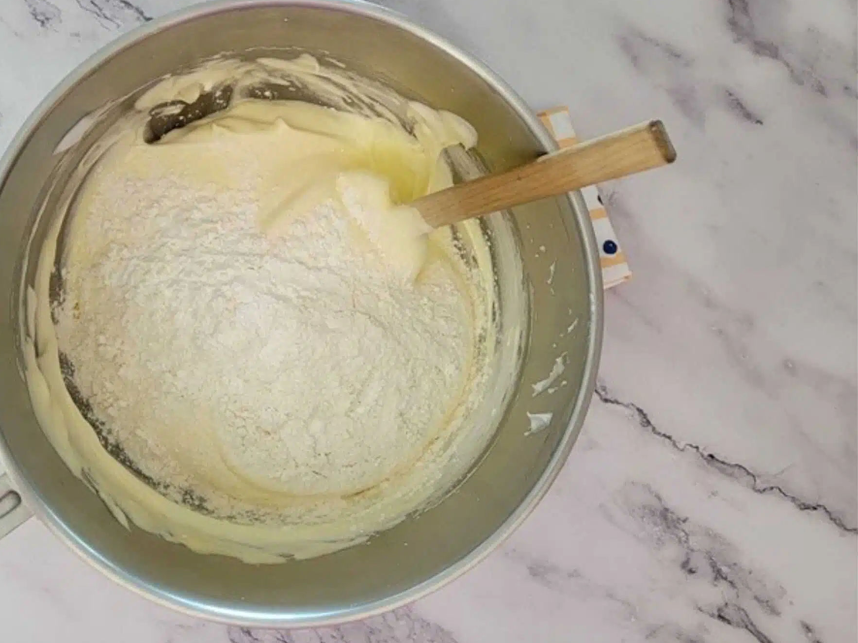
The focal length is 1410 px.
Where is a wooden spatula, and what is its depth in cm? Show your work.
Location: (551, 174)
Edge pixels: (423, 214), (670, 141)
Apparent size = √((670 - 423)² + (214 - 141)²) = 258 px
Physical size ≈ 9.1 cm
Distance = focal length × physical size / apparent size = 1410 × 9.1 / 258 = 49.7 cm
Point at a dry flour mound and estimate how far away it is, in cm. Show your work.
Location: (256, 345)
Edge pixels: (68, 282), (452, 408)
Apparent size = √((452 - 68)² + (408 - 282)²) = 404 px
Physical size ≈ 16.8 cm
Distance = focal length × physical size / apparent size = 1410 × 16.8 / 404 = 58.6 cm
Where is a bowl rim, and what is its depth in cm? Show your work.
Location: (162, 592)
Edge pixels: (139, 29), (418, 597)
Apparent size = √((418 - 139)² + (597 - 29)²) = 633 px
Physical size ≈ 23.5 cm
Distance = focal length × physical size / apparent size = 1410 × 23.5 / 633 = 52.3 cm
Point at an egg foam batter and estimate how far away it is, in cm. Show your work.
Location: (267, 314)
Edge pixels: (260, 562), (274, 59)
Apparent size = √((274 - 260)² + (562 - 59)²) = 503 px
Physical size ≈ 21.0 cm
Distance = focal length × physical size / apparent size = 1410 × 21.0 / 503 = 58.9 cm
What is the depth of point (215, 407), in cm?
58.2
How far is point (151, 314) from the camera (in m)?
0.58
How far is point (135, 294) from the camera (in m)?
0.58
